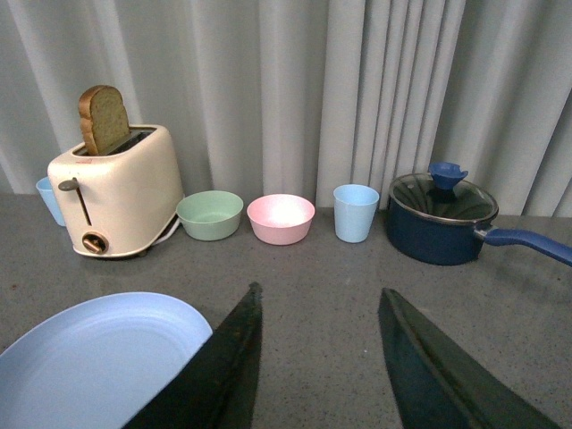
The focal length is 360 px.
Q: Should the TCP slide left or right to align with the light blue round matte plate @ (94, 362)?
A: Left, judging by the image.
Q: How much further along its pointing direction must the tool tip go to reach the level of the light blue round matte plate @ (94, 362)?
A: Around 18.1 centimetres to go.
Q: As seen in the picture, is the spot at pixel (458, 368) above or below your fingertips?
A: In the picture, the spot at pixel (458, 368) is below the fingertips.
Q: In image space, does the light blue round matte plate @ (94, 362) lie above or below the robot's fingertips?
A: The light blue round matte plate @ (94, 362) appears below the robot's fingertips in the 2D image.
